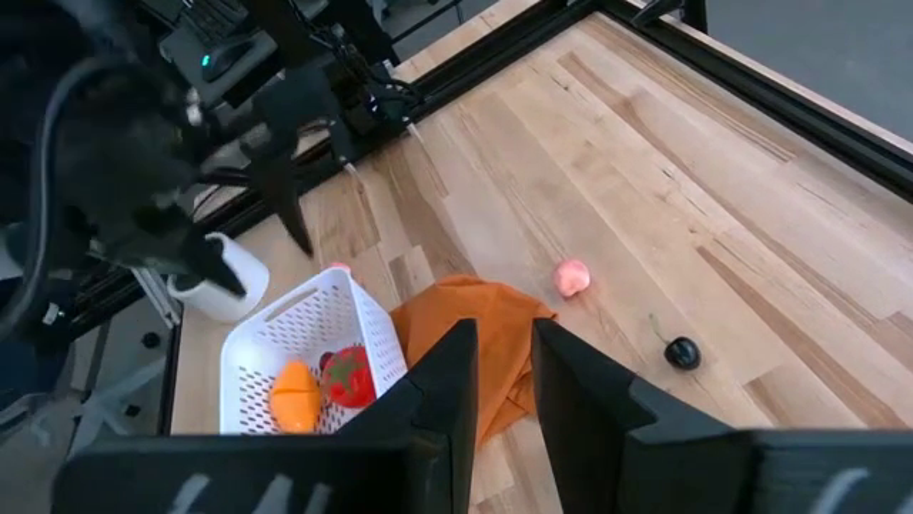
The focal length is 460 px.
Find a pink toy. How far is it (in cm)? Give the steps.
Location: (572, 273)
Endpoints: (555, 285), (586, 268)
Apparent size = sqrt((586 - 555)^2 + (285 - 268)^2) = 35 px
Physical size: about 3.1 cm
Distance from the camera = focal length * physical size / apparent size = 460 * 3.1 / 35 = 40.7 cm
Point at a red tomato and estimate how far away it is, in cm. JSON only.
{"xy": [347, 383], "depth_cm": 41.1}
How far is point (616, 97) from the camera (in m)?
0.539
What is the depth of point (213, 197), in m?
0.803
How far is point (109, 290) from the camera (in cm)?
74.9
